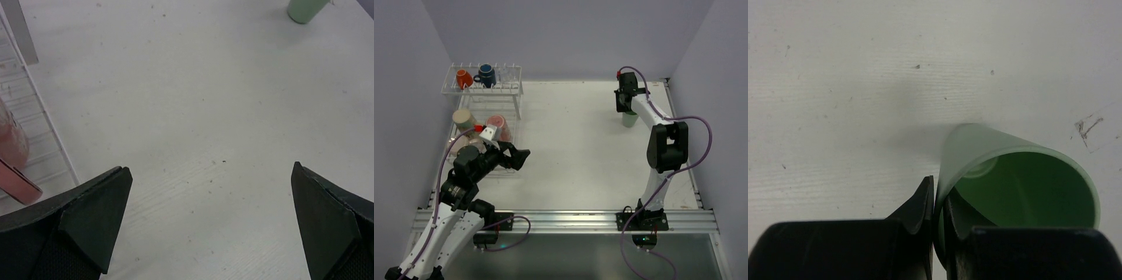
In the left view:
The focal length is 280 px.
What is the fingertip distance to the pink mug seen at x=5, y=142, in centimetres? Around 20.8 centimetres
